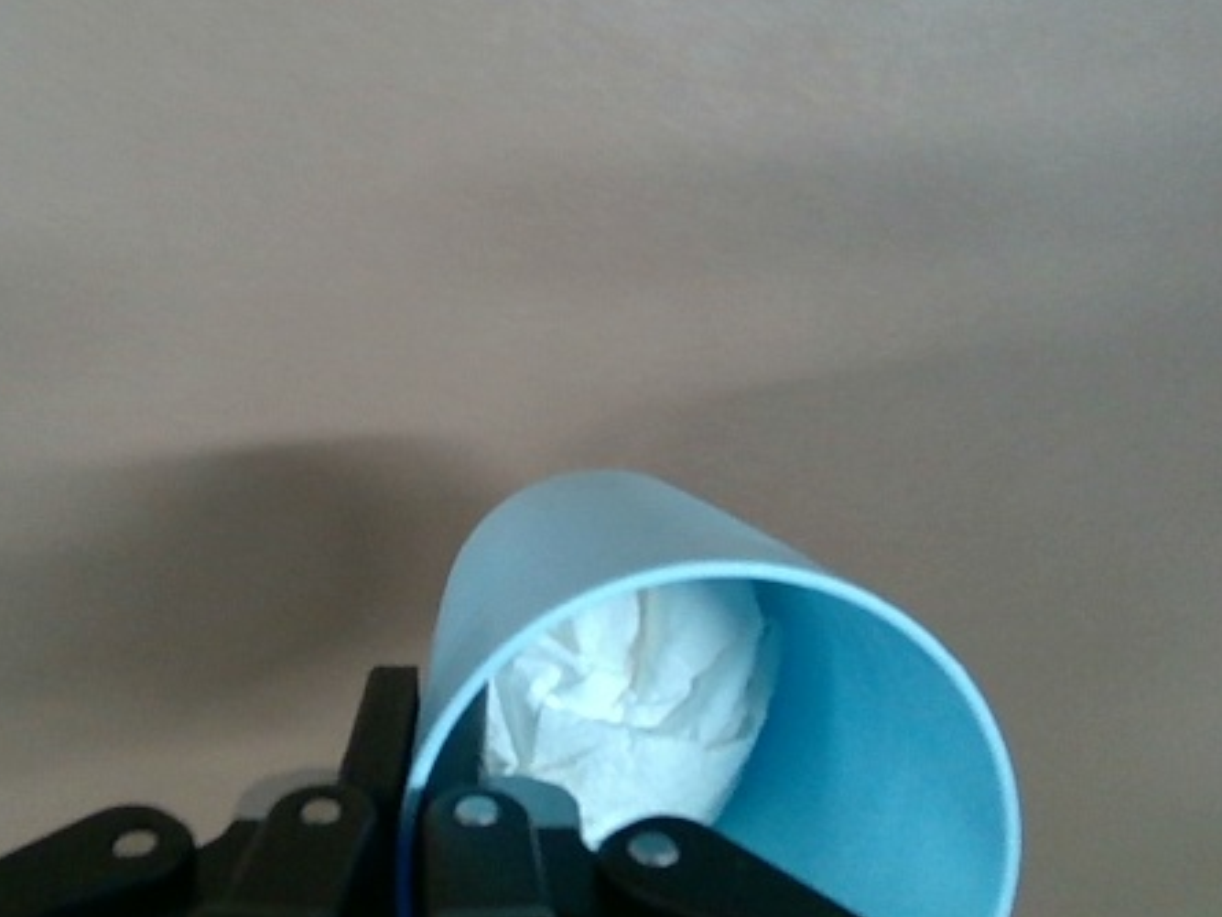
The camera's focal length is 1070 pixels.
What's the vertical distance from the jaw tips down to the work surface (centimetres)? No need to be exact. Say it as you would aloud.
ten centimetres

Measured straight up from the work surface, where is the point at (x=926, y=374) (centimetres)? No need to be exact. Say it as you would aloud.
zero centimetres

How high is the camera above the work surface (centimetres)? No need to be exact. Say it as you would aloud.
twenty-five centimetres

